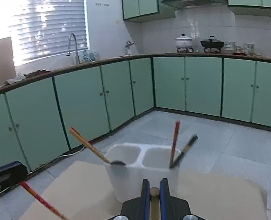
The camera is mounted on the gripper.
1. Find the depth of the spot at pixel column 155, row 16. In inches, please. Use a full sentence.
The distance between the lens and the spot at pixel column 155, row 16 is 95.5in.
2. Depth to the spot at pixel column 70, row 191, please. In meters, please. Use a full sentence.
The distance between the lens and the spot at pixel column 70, row 191 is 0.438m.
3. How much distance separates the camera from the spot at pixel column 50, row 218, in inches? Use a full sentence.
From the viewpoint of this photo, the spot at pixel column 50, row 218 is 13.6in away.
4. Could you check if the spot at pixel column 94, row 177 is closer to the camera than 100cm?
Yes
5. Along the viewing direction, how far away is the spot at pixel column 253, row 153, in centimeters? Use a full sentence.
The spot at pixel column 253, row 153 has a depth from the camera of 128.9cm.
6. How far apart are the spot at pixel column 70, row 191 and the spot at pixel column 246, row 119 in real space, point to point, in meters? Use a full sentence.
As the crow flies, the spot at pixel column 70, row 191 to the spot at pixel column 246, row 119 is 1.937m.
